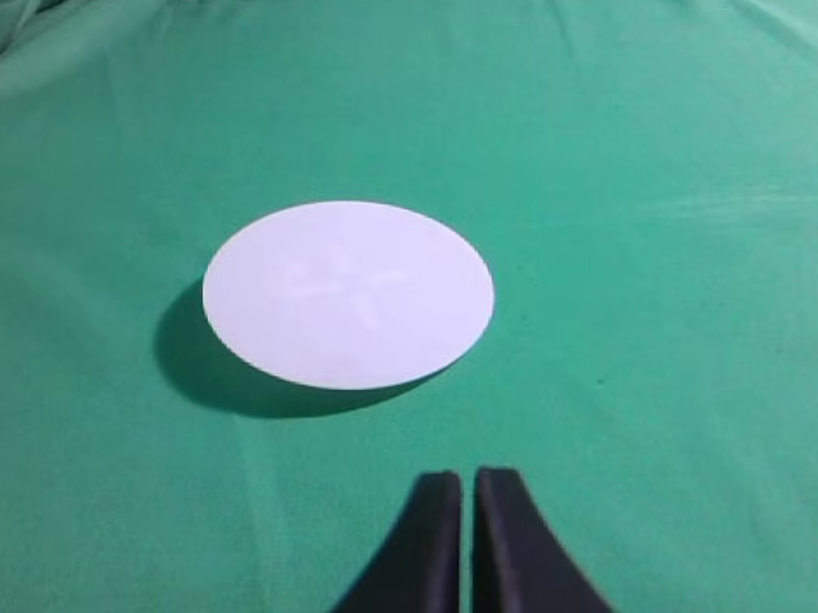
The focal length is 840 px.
Do we move right or left to line up with the round white plate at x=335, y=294?
(a) right (b) left
(b)
Advance the TCP 40 cm along its approach direction: would it remain short of the round white plate?
(a) Yes (b) No
(b)
